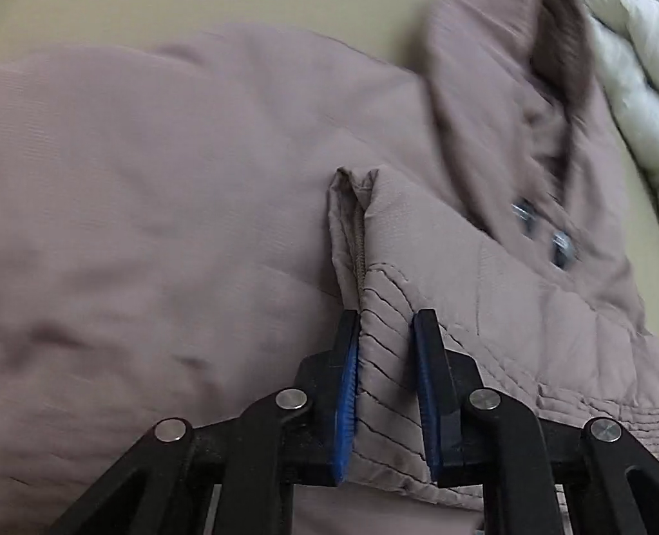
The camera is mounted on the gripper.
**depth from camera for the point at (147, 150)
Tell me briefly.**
14 cm or so.

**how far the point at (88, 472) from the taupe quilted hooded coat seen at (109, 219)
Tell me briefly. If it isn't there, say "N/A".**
It comes to 9 cm.

